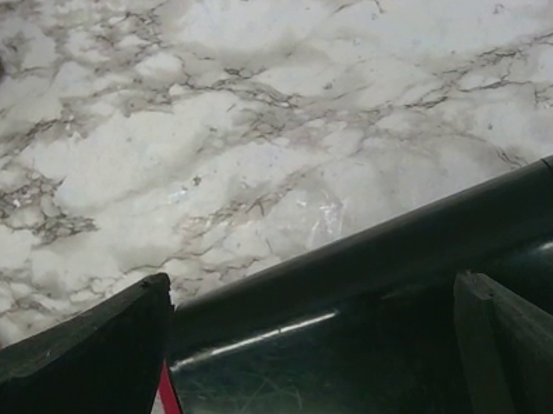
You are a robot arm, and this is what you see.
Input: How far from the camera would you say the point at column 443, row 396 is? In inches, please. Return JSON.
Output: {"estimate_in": 7.8}
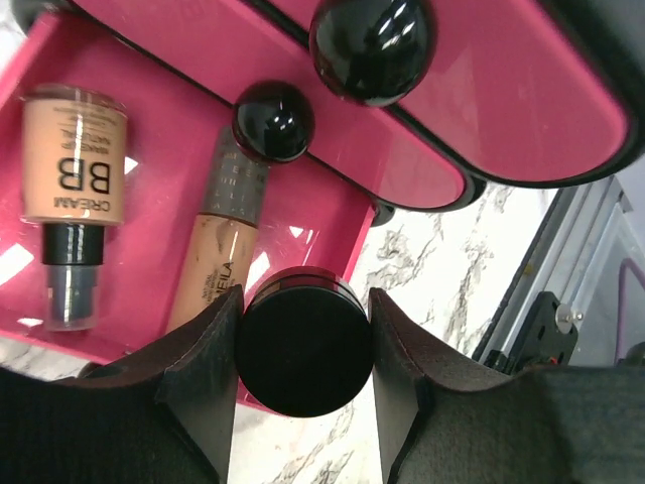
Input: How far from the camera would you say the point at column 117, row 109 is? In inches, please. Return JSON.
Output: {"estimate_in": 6.6}
